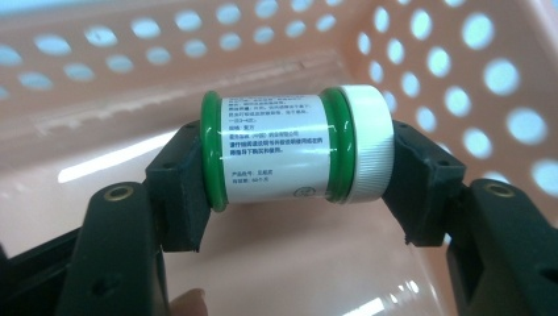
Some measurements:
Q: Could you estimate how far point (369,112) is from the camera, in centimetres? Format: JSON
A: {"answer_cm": 8.9}
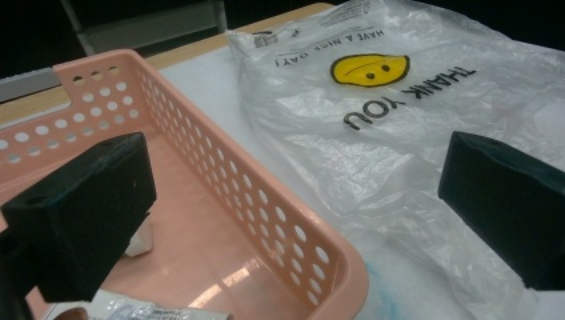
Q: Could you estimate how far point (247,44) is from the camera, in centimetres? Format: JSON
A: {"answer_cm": 41.2}
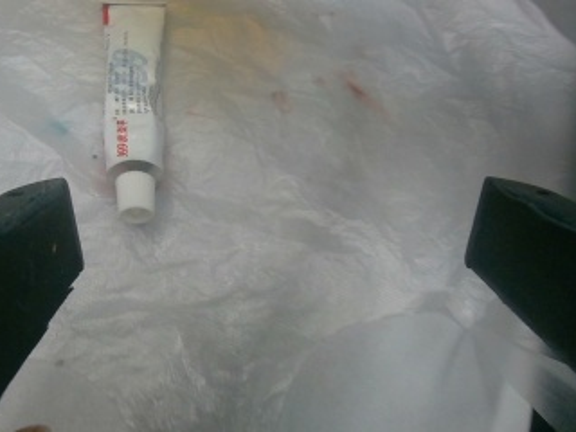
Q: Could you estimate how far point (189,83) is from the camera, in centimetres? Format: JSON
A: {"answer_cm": 19.0}
